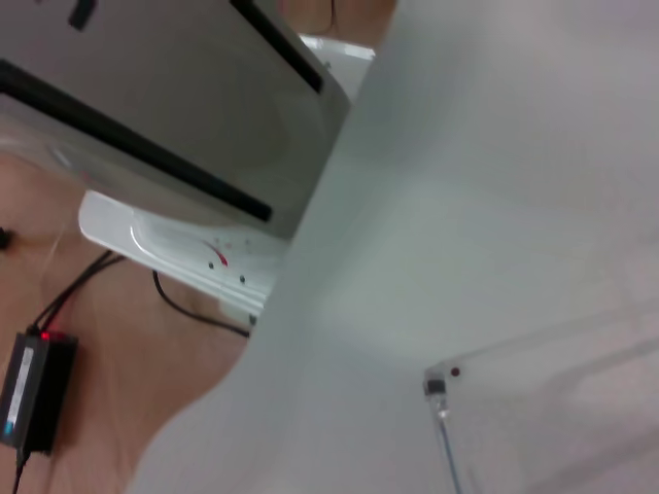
As far as I can tell, the black adapter at (31, 396) is 111.2 centimeters from the camera.
The depth offset of the spot at pixel (107, 464) relative to the spot at pixel (251, 164) is 52.1 centimeters.
The spot at pixel (30, 432) lies at roughly 110.8 centimeters from the camera.
Of the spot at pixel (155, 164) and the spot at pixel (623, 39), the one farther from the camera is the spot at pixel (155, 164).
The camera's distance to the spot at pixel (528, 478) comes out to 21.5 centimeters.
